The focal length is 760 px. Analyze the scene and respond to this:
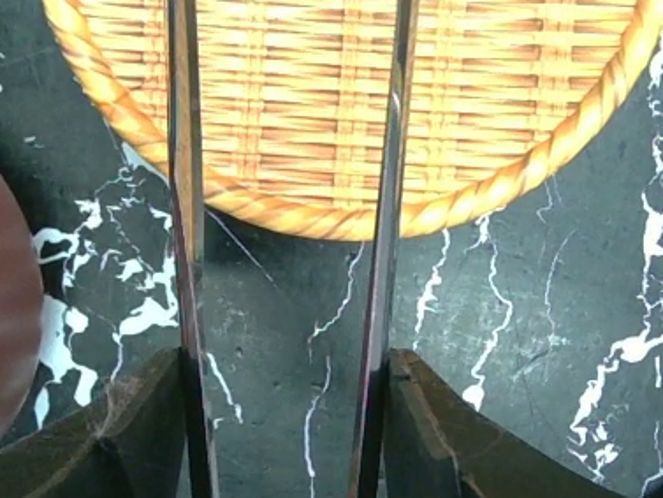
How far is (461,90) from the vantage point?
0.225m

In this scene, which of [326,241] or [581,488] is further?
[326,241]

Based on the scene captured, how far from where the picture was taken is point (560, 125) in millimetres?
221

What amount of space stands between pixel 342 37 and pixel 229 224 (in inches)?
2.65

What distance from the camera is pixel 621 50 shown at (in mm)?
216

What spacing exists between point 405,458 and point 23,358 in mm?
156

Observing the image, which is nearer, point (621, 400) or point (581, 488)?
point (581, 488)

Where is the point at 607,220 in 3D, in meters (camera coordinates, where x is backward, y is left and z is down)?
(-0.249, -0.090, -0.009)

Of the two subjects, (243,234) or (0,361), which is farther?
(243,234)

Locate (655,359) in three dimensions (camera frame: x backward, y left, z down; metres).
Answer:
(-0.260, -0.110, 0.038)

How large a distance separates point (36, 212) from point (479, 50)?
14.5 cm

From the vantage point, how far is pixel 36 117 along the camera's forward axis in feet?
0.773

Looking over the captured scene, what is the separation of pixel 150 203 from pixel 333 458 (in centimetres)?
10.7

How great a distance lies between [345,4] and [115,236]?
101 mm

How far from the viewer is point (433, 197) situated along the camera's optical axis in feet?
0.736

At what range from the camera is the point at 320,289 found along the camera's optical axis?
0.250 m

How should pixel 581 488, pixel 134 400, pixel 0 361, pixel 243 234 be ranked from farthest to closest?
pixel 243 234, pixel 0 361, pixel 134 400, pixel 581 488

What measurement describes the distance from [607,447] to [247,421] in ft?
0.414

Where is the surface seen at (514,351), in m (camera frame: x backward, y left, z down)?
(-0.257, -0.062, 0.034)

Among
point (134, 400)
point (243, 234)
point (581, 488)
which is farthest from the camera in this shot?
point (243, 234)

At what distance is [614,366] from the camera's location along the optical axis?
260 millimetres

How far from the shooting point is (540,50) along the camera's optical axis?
0.728 ft

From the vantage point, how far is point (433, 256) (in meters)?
0.249
